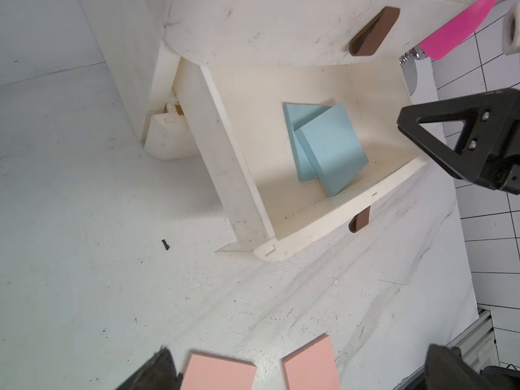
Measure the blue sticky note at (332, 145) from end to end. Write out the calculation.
Actual size ≈ 7.2 cm
Edges: (317, 116), (351, 180)
Size in pixels = √((351 - 317)² + (180 - 116)²) = 72 px
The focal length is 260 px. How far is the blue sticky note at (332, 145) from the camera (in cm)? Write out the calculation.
Depth = focal length × actual size / size in pixels = 260 × 7.2 / 72 = 26.0 cm
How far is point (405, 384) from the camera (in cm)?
46.0
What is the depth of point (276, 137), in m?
0.250
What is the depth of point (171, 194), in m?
0.277
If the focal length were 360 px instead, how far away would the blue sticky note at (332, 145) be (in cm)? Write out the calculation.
Depth = focal length × actual size / size in pixels = 360 × 7.2 / 72 = 36.0 cm
